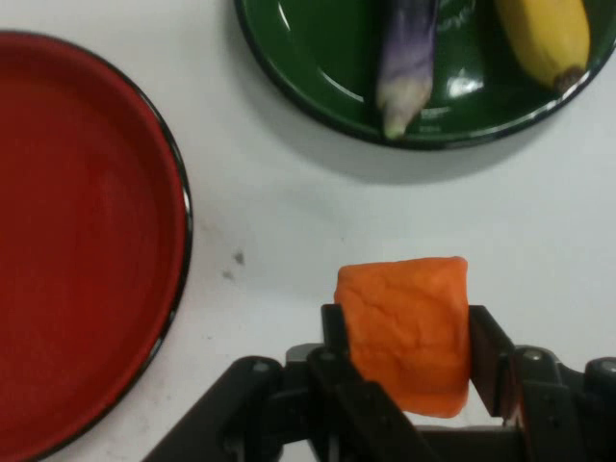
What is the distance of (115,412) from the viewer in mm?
299

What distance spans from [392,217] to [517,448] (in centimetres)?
20.7

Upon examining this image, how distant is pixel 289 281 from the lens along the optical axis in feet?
1.00

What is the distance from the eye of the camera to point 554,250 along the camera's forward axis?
298 mm

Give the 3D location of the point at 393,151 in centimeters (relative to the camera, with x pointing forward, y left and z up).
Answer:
(31.4, -4.6, 4.3)

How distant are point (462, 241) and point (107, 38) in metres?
0.23

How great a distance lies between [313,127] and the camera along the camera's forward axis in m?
0.32

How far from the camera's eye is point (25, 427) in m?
0.29

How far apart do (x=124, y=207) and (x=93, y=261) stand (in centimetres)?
3.3

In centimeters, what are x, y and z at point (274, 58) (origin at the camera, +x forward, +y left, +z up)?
(29.9, 1.7, 8.8)

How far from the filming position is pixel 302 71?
1.007 ft

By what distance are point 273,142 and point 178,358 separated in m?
0.13

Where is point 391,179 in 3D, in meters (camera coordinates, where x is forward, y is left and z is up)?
(0.311, -0.044, 0.027)

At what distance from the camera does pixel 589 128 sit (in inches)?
12.22

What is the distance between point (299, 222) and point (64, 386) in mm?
145

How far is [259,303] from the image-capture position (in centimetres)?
30.4

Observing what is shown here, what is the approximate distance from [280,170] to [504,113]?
0.12m

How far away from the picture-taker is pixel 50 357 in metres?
0.30
